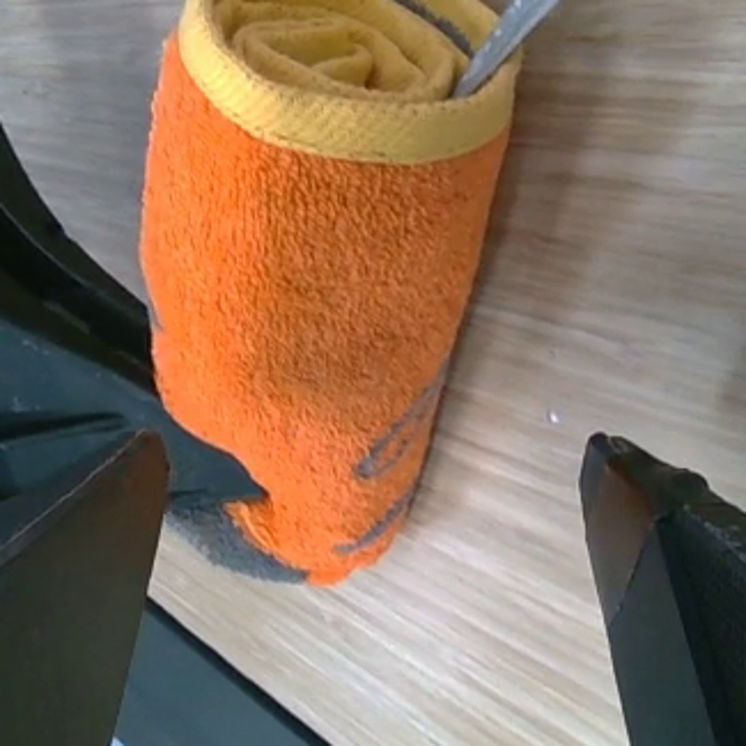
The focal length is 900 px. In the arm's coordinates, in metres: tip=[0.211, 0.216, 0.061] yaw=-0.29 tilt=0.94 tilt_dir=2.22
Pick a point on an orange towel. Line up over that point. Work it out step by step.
Orange towel: at (320, 182)
Spot straight below the gripper: (552, 379)
Error right in the picture: about -0.008 m
Error up in the picture: about 0.045 m
Picture right, in the arm's axes = (cos(yaw), sin(yaw)) = (cos(-0.29), sin(-0.29)) = (0.958, -0.286)
Picture up, in the arm's axes = (-sin(yaw), cos(yaw)) = (0.286, 0.958)
Move = error right * picture right + error up * picture up = -0.008 * (0.958, -0.286) + 0.045 * (0.286, 0.958) = (0.005, 0.045) m
New position = tip + move = (0.211, 0.216) + (0.005, 0.045) = (0.216, 0.261) m
Distance to move = sqrt(0.005^2 + 0.045^2) = 0.045 m
Already lined up (within 0.02 m)? 0.045 >= 0.02, so no
